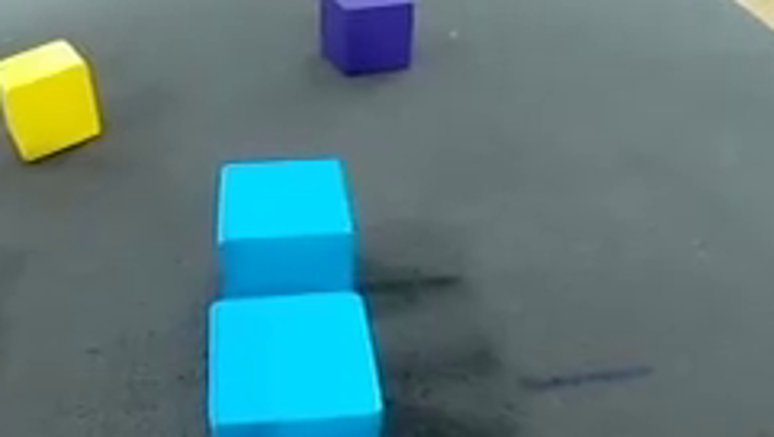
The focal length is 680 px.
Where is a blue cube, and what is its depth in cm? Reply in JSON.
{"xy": [297, 406], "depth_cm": 11.6}
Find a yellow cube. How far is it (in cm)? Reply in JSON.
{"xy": [46, 85], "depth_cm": 20.7}
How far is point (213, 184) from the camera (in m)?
0.211
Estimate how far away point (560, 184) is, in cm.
21.5
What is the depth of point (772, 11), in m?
2.678
